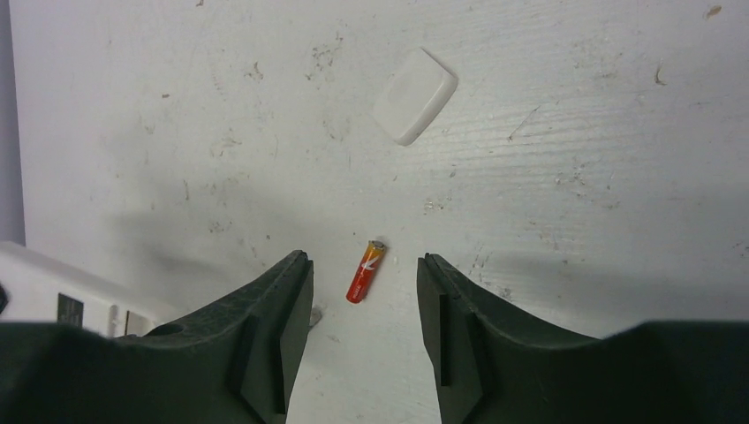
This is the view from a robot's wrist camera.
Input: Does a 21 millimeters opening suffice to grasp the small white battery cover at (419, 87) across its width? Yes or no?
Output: No.
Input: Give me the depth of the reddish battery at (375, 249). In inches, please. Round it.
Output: 9 inches.
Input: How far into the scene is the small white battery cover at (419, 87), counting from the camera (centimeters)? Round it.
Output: 22 centimeters.
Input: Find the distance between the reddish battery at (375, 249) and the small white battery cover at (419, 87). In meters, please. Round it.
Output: 0.10 meters.
